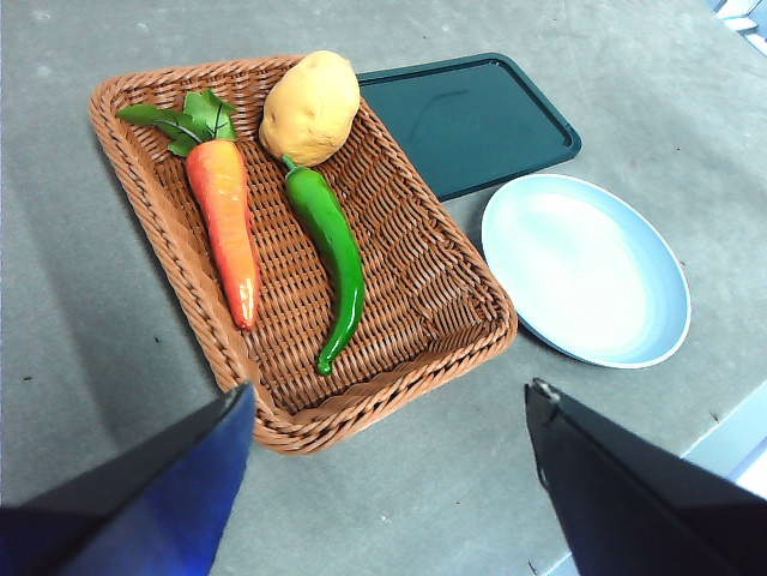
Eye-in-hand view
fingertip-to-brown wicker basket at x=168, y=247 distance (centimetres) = 24.5
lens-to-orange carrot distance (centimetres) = 36.5
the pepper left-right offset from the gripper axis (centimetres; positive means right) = -4.7
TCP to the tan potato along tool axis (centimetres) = 31.5
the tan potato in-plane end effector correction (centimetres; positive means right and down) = [-6.0, -5.5]
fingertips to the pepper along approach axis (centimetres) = 26.7
